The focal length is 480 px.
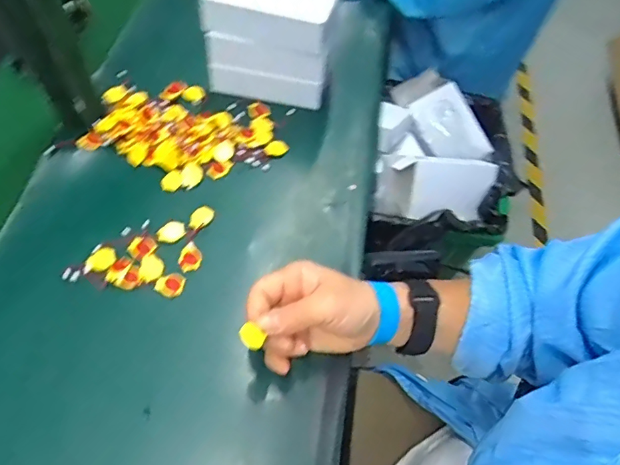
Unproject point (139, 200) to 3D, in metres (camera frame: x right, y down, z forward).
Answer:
(-0.179, -0.034, 0.504)

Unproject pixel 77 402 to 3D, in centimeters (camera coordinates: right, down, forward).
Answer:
(-19.3, 14.0, 39.6)

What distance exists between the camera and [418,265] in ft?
1.479

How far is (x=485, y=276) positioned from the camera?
1.401 feet

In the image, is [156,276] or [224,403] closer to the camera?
[224,403]

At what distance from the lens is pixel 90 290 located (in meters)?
0.441

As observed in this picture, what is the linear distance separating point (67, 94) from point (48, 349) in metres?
0.259

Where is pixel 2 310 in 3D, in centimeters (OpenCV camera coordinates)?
(-26.4, 6.7, 41.1)

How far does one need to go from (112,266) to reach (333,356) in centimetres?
22.5

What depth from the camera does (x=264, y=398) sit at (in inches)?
16.42

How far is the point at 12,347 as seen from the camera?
400 mm

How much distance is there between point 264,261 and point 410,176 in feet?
1.044

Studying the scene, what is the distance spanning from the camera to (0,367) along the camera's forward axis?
391 mm

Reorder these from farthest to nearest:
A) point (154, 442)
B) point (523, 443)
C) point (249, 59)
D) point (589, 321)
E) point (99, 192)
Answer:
1. point (249, 59)
2. point (99, 192)
3. point (154, 442)
4. point (589, 321)
5. point (523, 443)

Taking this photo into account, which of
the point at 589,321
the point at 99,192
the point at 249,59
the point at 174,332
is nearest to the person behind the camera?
the point at 589,321

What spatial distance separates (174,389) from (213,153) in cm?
26.2

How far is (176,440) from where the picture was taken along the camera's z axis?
393 millimetres

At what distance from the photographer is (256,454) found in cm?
39.3

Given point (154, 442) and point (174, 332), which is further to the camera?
point (174, 332)

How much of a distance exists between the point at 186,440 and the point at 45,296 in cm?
18.0

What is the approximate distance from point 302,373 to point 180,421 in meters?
0.109

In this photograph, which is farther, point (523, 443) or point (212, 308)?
point (212, 308)

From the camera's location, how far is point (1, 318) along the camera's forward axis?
40.7 centimetres
